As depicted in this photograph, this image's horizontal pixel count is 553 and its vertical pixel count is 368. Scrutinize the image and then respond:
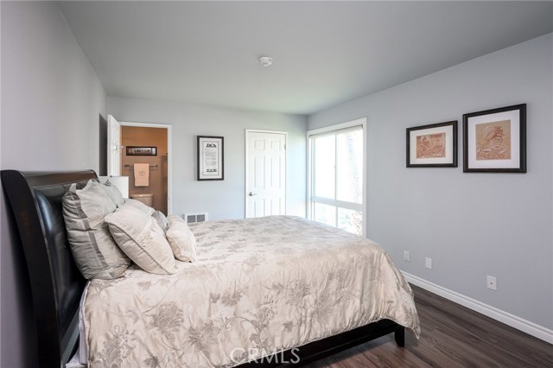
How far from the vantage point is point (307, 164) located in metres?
5.52

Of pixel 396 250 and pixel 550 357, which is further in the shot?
pixel 396 250

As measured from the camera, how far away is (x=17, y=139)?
1.26m

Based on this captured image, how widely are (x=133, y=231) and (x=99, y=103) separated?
261cm

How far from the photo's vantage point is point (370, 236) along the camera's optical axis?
4.03 m

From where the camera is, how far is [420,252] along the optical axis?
3.30m

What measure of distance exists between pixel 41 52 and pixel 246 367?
7.06 ft

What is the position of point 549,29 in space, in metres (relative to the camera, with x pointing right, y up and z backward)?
(2.15, 1.21, -2.15)

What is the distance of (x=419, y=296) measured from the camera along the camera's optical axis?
9.97ft

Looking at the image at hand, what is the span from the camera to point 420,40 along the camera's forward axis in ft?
7.58

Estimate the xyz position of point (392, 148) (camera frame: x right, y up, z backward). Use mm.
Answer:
(1550, 478, -3658)

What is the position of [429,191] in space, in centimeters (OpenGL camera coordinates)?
(178, -9, -320)

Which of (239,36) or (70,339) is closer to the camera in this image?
(70,339)

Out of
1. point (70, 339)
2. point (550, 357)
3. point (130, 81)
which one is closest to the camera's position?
point (70, 339)

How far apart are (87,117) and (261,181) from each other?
2.99 meters

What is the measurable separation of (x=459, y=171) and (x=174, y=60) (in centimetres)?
315

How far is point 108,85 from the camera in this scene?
11.5 ft

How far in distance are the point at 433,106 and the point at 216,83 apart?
2.59 m

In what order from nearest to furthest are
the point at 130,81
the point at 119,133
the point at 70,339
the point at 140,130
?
the point at 70,339 → the point at 130,81 → the point at 119,133 → the point at 140,130

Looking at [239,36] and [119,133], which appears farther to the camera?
[119,133]

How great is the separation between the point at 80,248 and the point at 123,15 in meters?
1.63

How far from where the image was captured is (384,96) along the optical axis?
374 cm

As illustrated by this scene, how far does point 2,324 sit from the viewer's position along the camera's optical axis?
105cm
